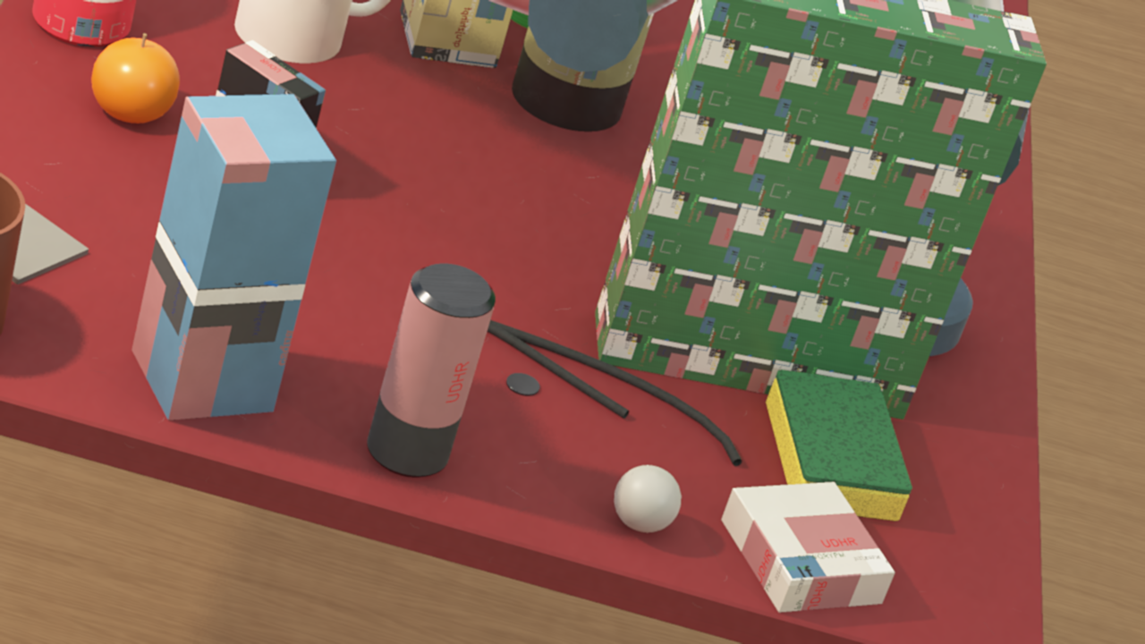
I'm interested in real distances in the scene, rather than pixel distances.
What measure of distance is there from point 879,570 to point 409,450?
304 mm

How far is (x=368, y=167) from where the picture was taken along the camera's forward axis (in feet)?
7.012

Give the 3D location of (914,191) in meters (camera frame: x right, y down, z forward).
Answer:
(0.224, -0.085, 1.940)

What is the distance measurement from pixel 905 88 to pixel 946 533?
298mm

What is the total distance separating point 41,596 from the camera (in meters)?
2.839

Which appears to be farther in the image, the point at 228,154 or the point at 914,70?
the point at 914,70

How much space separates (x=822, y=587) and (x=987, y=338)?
386mm

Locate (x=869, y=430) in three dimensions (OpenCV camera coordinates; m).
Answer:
(0.198, 0.073, 1.976)

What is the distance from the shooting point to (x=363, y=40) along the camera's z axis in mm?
2282

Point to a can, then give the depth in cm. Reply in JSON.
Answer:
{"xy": [430, 369], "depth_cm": 180.5}

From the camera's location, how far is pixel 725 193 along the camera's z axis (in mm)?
1935

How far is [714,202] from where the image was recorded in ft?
6.362

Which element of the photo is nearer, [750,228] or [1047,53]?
[750,228]

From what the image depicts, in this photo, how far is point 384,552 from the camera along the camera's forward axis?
119.03 inches

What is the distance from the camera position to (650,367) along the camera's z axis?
6.610ft

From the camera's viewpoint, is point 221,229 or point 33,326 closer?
point 221,229

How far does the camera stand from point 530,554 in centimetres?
183.5

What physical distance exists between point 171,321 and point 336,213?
27.6 centimetres
